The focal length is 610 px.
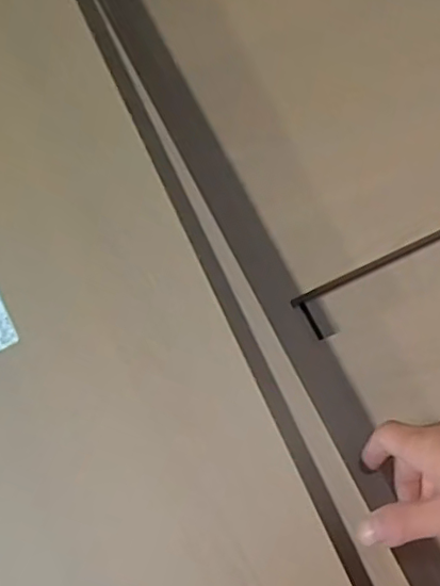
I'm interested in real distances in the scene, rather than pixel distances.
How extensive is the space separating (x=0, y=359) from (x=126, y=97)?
212mm

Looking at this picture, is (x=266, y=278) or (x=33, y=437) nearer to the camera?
(x=33, y=437)

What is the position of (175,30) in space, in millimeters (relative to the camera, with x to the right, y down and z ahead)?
(-34, -225, 608)

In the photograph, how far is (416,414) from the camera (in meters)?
0.457

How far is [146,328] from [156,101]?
18.8 centimetres

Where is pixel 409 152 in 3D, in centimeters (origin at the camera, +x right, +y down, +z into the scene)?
(16.7, -11.8, 54.6)

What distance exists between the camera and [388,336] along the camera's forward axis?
0.489 meters

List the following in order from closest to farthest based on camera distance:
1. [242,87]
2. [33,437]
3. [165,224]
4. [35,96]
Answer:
[33,437] < [165,224] < [35,96] < [242,87]

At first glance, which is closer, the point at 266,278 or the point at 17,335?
the point at 17,335

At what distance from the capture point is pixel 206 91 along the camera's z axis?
578 mm

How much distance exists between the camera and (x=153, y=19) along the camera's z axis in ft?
2.010

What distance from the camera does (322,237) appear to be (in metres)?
0.523

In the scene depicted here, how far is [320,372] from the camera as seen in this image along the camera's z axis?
1.561 feet

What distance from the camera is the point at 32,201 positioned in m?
0.484

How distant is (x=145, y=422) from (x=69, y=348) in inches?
2.84

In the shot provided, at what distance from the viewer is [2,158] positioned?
503 millimetres

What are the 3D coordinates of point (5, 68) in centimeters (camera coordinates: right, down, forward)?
(-15.5, -16.1, 52.7)

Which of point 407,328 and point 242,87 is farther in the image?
point 242,87

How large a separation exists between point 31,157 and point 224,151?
5.95 inches

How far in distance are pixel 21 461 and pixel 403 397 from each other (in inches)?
10.98

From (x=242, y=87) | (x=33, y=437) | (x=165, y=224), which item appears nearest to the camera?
(x=33, y=437)

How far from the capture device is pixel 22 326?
437 millimetres

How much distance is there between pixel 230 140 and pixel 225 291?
0.553ft
